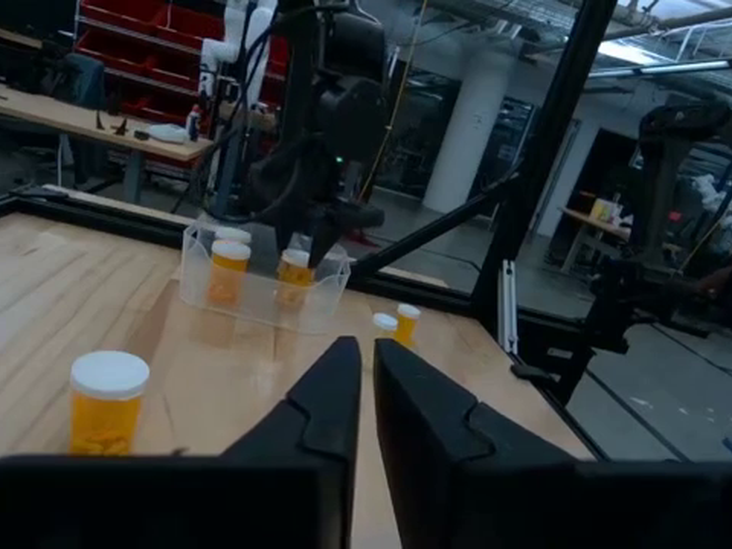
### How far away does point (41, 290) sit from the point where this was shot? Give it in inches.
Depth: 18.5 inches.

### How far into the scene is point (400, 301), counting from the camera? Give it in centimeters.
Point (400, 301) sits about 80.6 centimeters away.

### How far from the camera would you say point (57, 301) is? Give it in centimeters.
Around 46.1 centimeters.

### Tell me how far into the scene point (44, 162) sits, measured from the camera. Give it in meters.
It's about 3.351 meters away.

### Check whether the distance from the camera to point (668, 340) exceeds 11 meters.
no

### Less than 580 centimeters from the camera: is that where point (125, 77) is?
yes

